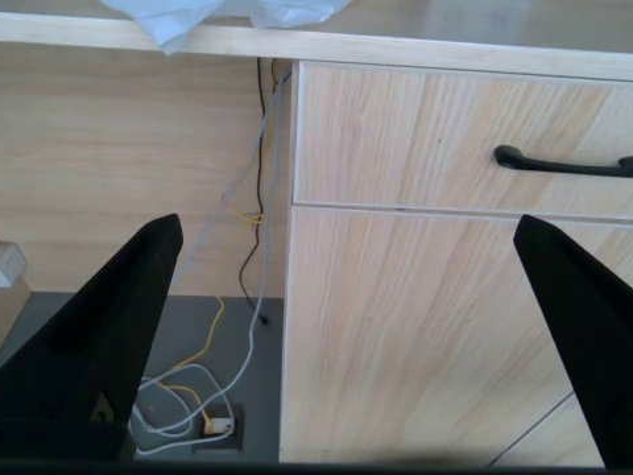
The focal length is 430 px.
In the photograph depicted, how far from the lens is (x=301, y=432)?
76.3cm

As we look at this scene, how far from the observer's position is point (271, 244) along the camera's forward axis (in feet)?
3.753

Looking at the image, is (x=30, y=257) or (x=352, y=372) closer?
(x=352, y=372)

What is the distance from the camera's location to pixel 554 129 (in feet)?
1.082

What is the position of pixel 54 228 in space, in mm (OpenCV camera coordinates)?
(-649, -20, 1115)

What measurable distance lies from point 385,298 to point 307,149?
0.692 feet

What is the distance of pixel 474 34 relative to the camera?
290 mm

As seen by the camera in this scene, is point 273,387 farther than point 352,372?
Yes

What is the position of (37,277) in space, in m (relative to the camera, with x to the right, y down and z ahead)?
(-0.776, 0.114, 1.248)

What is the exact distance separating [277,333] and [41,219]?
2.156 ft

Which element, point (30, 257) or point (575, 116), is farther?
point (30, 257)

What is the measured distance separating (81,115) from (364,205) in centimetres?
75.5

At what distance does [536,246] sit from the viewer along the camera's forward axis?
12.2 cm

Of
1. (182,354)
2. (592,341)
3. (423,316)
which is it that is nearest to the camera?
(592,341)

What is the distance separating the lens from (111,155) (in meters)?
0.958

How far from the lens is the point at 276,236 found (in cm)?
112.6

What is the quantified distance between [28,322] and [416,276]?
118.1 cm

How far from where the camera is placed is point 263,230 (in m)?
1.109

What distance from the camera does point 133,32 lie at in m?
0.274

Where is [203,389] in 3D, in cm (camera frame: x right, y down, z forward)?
(-28.1, 38.7, 111.8)

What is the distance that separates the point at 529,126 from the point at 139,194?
90.6cm

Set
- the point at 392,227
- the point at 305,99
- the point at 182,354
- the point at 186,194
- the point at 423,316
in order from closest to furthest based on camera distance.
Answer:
the point at 305,99, the point at 392,227, the point at 423,316, the point at 186,194, the point at 182,354

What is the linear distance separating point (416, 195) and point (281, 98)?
54.4 cm
